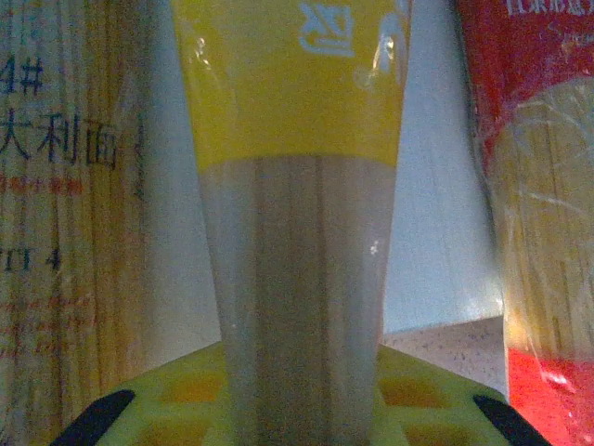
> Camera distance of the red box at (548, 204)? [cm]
14 centimeters, roughly.
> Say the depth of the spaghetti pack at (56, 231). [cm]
It's 9 centimeters away.
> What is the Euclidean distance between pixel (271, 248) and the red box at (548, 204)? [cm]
approx 13 centimeters
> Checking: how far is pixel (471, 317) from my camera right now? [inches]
Close to 6 inches.
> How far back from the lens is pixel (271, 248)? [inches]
2 inches.
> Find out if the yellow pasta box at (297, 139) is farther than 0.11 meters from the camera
No
